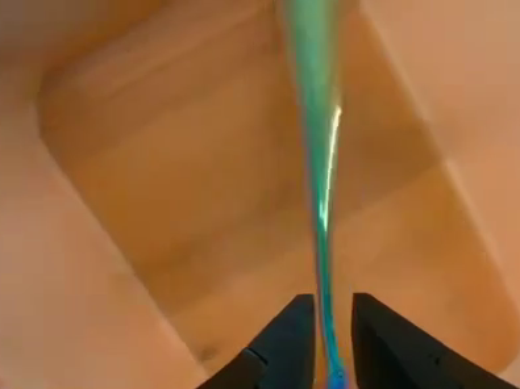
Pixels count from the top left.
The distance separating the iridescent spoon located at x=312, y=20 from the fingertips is 9.3 centimeters.
